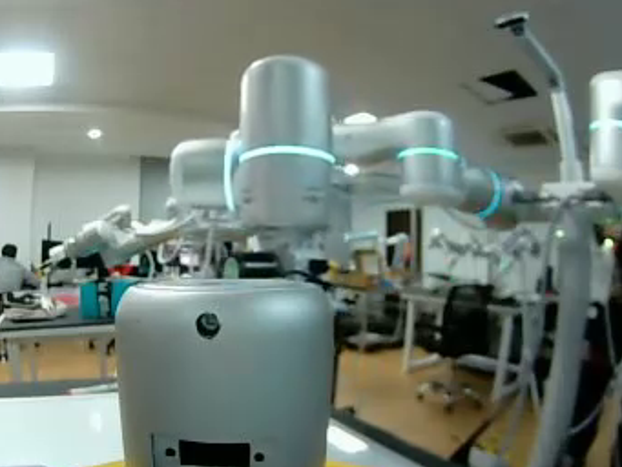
From where the camera is, is the glossy white whiteboard seen at (33, 429) the more distant one compared to point (405, 90)? -> no
What's the depth to point (300, 81)? [metres] -> 0.38 meters
Tell me the distance from the camera to point (0, 365). [metres] -> 2.59 meters
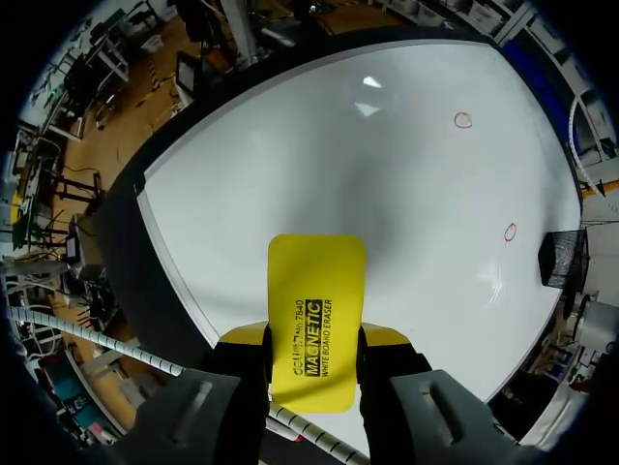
From where the camera is, is point (348, 104) the more distant one compared to the eraser seen at (315, 309)? -> yes
What's the depth to point (143, 273)? [metres] -> 0.17 meters
Tell me the distance from the camera to point (197, 131). [metres] -> 0.18 meters
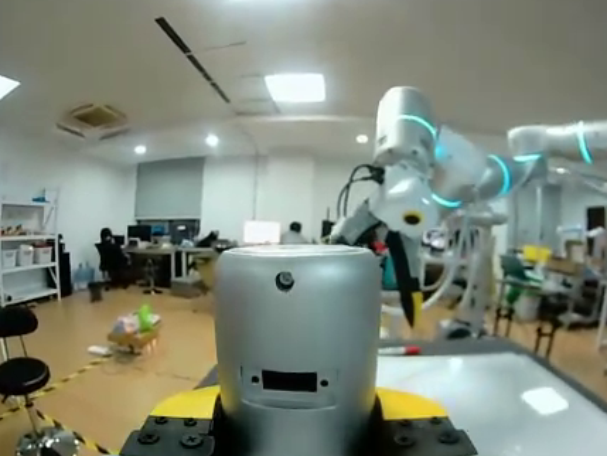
From where the camera is, is the inspection probe seen at (295, 394) the more distant one compared to point (501, 176)? -> no
What's the depth to point (371, 296)? [metres] -> 0.08 meters
Tell me the distance from the camera to point (388, 14). [metres] -> 1.76 meters
